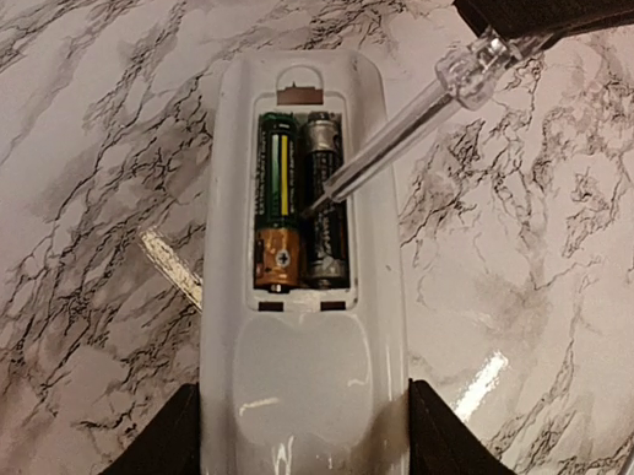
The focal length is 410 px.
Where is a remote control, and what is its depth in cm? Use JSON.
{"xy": [303, 378], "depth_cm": 8.0}
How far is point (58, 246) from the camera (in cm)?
19.5
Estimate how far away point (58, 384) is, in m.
0.165
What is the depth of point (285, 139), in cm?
10.4
